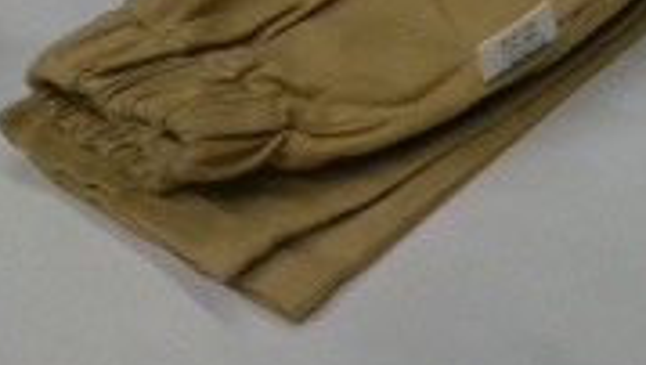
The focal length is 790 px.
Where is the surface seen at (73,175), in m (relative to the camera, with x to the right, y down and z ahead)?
(-0.083, -0.002, 0.257)

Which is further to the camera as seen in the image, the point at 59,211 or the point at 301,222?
the point at 59,211

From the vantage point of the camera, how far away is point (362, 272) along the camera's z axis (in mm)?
221

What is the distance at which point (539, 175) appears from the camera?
0.780ft

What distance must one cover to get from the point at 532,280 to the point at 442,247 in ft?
0.087

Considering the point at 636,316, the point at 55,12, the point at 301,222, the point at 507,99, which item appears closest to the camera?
the point at 636,316

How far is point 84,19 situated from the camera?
0.358m

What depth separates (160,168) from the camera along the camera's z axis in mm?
233

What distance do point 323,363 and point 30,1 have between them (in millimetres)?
263

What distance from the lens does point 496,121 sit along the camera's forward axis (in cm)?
24.9

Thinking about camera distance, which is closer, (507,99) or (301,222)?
(301,222)

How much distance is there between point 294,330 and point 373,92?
79mm

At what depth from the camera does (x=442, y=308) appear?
20.7 centimetres

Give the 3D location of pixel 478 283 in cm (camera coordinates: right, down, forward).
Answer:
(4.1, 2.8, 21.2)

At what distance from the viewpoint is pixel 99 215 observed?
10.18 inches

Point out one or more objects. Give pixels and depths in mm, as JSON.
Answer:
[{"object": "small white label", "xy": [514, 41], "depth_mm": 229}, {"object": "garment", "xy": [369, 45], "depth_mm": 265}]

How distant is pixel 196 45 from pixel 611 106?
0.132 m

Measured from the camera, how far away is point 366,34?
0.271 m
